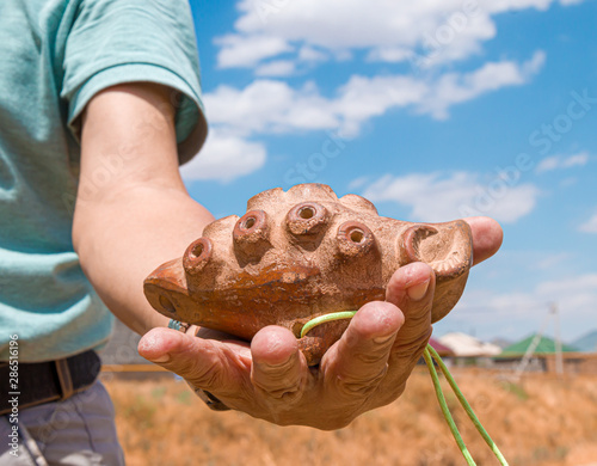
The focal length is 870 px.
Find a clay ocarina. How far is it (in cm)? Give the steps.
Position in the image: (305, 265)
Edge pixels: (145, 287), (469, 244)
Apparent size = √((469 - 145)² + (287 - 244)²) = 327 px
Real size ≈ 15.5 cm
Depth = focal length × real size / apparent size = 870 × 15.5 / 327 = 41.2 cm
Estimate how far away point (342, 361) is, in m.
0.377
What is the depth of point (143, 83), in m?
0.496
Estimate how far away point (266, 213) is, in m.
0.419
